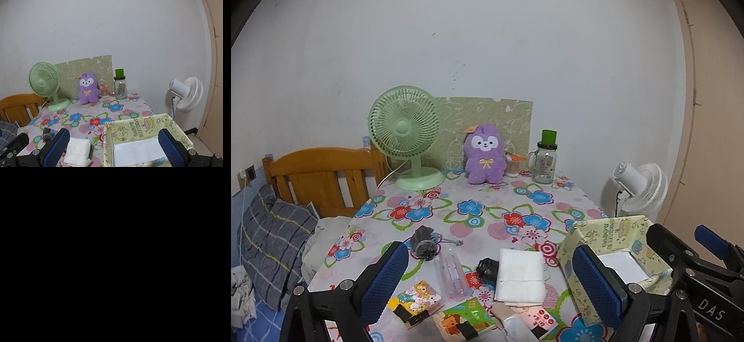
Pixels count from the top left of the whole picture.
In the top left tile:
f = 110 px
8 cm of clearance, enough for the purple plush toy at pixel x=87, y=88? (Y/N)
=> N
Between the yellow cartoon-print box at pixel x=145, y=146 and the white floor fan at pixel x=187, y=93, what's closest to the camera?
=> yellow cartoon-print box
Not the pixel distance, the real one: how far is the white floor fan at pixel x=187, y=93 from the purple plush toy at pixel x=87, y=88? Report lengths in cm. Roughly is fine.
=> 69
